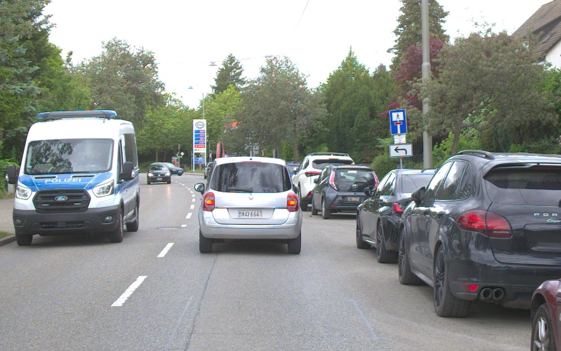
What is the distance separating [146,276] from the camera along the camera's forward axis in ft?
48.7

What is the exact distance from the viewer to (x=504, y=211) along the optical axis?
411 inches

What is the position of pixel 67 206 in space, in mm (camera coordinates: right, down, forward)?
(-3979, 565, 21233)

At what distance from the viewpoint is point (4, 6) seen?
855 inches

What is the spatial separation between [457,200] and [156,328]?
11.4 feet

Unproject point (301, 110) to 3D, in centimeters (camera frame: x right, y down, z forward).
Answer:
(123, -379, 6690)

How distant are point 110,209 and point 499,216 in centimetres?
1199

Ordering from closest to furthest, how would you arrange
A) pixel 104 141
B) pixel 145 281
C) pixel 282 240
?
1. pixel 145 281
2. pixel 282 240
3. pixel 104 141

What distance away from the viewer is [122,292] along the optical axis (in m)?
13.1

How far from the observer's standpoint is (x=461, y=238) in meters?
10.7

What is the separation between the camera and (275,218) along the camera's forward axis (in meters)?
17.5

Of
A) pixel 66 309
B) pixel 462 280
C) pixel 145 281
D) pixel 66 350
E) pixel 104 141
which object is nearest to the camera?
pixel 66 350

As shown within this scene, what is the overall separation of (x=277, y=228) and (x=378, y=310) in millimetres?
5858

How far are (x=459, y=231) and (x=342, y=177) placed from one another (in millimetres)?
19230

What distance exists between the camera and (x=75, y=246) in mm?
20565

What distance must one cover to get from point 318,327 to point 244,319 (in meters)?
0.76

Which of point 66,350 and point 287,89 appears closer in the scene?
point 66,350

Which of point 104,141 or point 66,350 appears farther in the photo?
point 104,141

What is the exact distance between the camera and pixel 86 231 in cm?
2129

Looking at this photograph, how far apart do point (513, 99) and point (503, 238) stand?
21799 mm

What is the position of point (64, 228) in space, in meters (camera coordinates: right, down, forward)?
(-4.04, 0.98, 21.21)

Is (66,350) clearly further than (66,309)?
No

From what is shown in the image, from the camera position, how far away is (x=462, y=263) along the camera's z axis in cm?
1067
